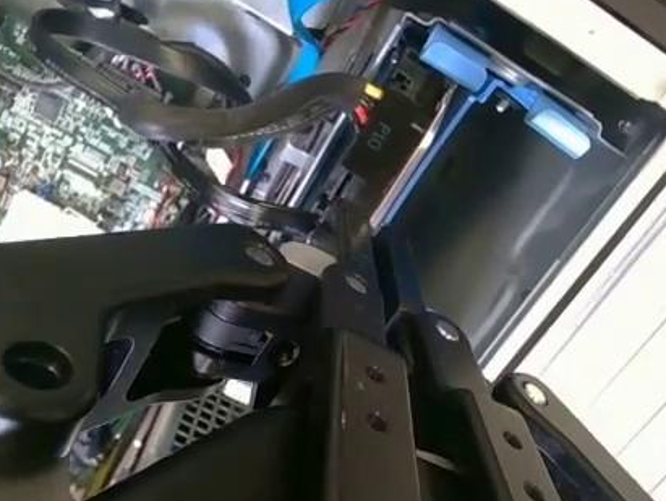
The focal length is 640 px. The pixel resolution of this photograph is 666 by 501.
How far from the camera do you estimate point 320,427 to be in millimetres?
83

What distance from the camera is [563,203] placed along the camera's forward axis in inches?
7.40

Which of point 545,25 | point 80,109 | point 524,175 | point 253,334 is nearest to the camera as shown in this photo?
point 253,334

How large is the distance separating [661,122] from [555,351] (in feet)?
0.78

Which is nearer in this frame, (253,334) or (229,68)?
(253,334)

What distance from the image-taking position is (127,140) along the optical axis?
30.3cm

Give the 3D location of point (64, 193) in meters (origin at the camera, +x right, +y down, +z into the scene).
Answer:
(-0.131, -0.027, 0.314)

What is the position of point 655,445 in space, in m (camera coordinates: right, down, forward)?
(0.200, 0.121, 0.390)

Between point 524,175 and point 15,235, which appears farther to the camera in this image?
point 15,235

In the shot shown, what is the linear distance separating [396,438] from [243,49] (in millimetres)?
248

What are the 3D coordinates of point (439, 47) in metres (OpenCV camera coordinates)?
(0.025, -0.047, 0.150)

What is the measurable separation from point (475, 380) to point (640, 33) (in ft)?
0.28

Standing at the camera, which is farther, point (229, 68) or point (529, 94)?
point (229, 68)

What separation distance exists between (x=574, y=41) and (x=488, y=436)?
0.09m

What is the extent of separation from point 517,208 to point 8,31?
0.766ft

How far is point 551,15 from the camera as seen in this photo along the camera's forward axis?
0.455 ft

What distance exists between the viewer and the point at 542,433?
0.357 ft

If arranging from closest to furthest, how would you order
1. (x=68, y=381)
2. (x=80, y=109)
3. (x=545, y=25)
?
(x=68, y=381)
(x=545, y=25)
(x=80, y=109)

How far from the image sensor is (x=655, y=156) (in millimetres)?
151

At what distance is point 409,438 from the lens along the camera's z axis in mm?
85

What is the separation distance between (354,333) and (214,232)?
0.100 feet

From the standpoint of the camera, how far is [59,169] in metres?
0.31

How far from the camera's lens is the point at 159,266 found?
0.319 feet
